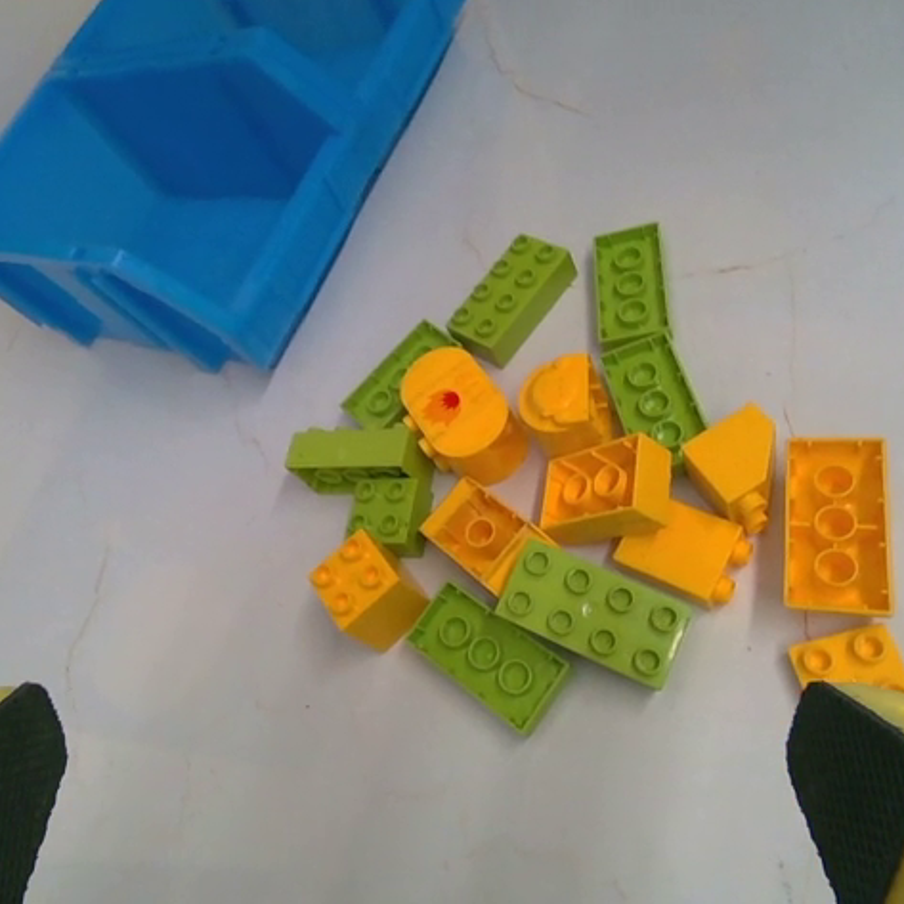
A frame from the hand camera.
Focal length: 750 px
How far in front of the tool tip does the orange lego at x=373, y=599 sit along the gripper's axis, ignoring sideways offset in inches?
About 7 inches.

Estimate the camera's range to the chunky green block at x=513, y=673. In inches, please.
About 11 inches.

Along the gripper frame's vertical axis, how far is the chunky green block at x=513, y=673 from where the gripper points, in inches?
5 inches down.

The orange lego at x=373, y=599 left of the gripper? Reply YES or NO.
YES.

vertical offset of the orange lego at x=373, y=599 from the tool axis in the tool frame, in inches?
4 inches down.

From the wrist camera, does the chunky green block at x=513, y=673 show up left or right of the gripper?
Right.

